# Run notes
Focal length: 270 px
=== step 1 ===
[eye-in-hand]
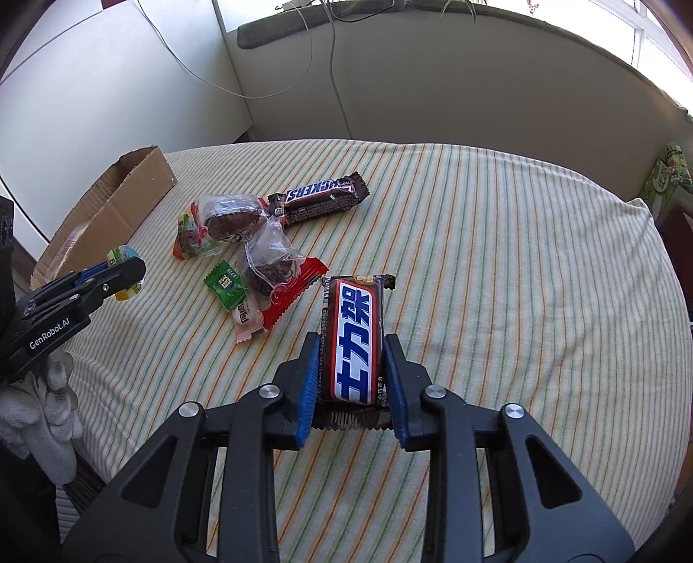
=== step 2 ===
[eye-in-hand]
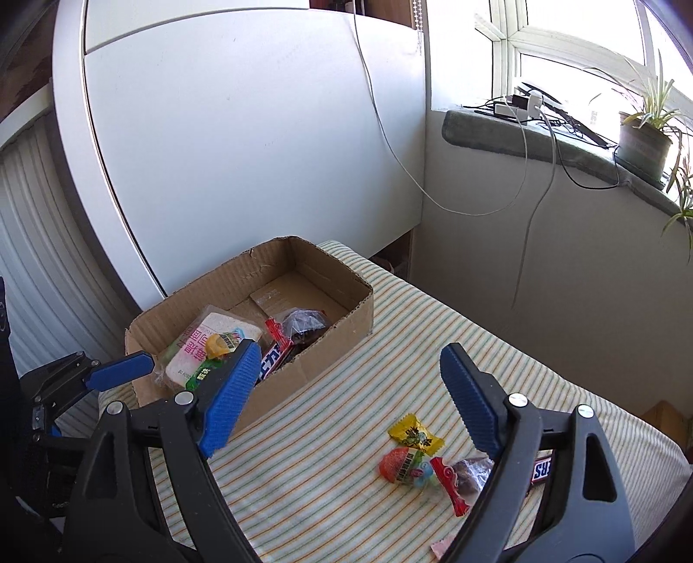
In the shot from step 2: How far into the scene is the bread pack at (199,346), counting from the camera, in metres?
0.234 m
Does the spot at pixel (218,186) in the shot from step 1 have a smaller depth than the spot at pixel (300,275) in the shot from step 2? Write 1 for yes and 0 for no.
1
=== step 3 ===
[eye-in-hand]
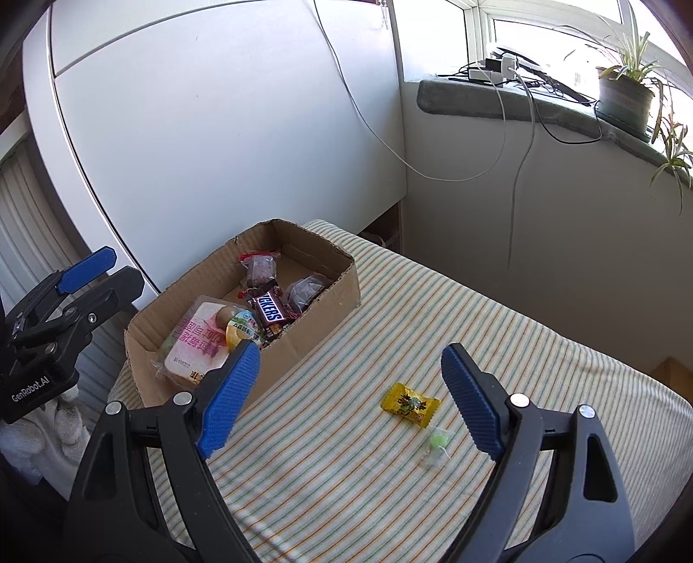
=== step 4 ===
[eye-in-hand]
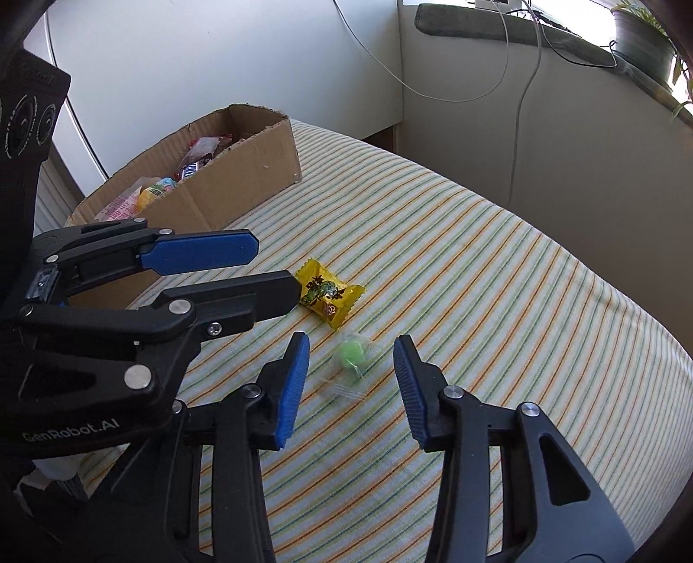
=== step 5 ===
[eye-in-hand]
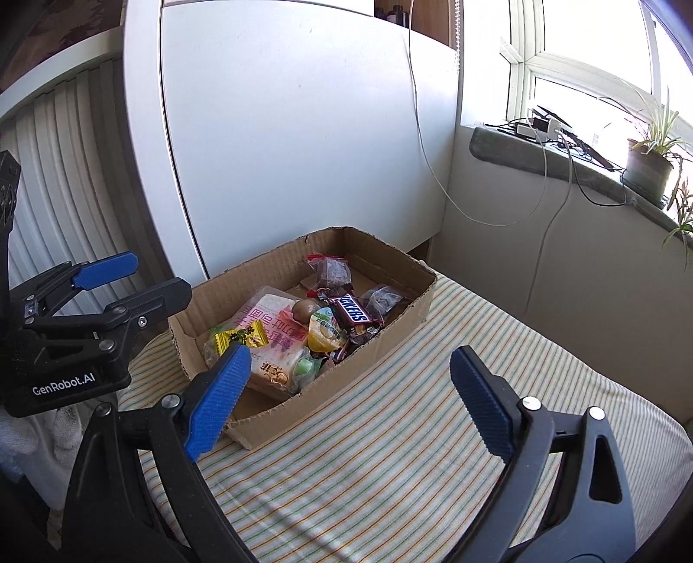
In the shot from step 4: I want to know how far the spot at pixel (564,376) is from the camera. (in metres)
0.106 m
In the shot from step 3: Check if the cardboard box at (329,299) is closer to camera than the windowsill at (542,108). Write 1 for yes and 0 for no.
1
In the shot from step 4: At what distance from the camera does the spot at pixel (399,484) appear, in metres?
0.093 m
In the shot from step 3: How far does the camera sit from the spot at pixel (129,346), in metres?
0.221 m
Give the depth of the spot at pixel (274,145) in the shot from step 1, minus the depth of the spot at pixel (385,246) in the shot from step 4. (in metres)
0.122 m
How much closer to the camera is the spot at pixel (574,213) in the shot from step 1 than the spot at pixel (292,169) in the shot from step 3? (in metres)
0.232 m
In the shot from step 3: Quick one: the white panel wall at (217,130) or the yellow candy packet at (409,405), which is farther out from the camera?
The white panel wall
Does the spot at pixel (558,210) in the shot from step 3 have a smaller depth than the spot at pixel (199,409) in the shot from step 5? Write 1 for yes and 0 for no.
0
